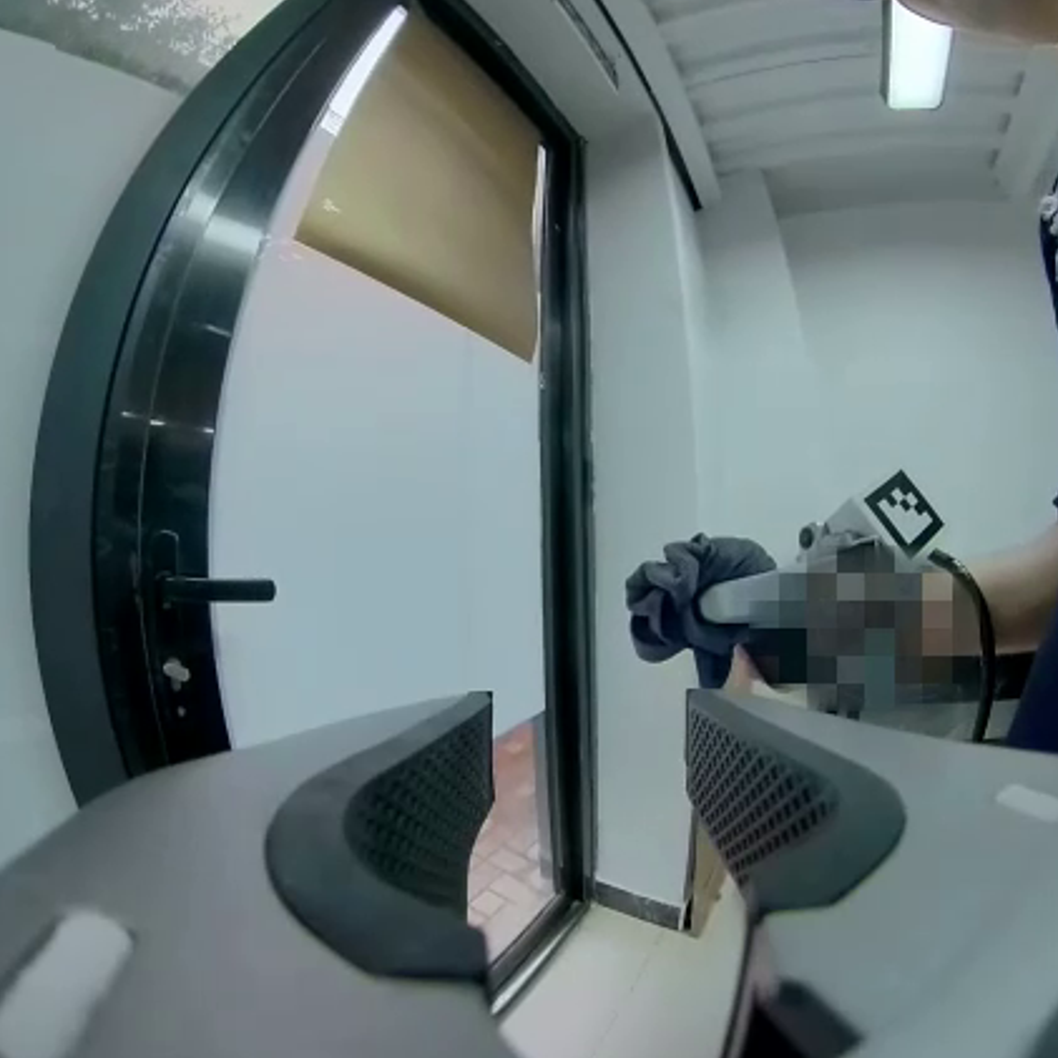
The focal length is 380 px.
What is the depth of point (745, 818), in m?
0.07
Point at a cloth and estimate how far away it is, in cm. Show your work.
Location: (664, 589)
Edges: (663, 660), (718, 539)
Apparent size = √((718 − 663)² + (660 − 539)²) = 133 px
Real size ≈ 9.5 cm
Distance from the camera = focal length × real size / apparent size = 380 × 9.5 / 133 = 27.1 cm
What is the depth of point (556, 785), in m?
0.95
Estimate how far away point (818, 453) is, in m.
1.15
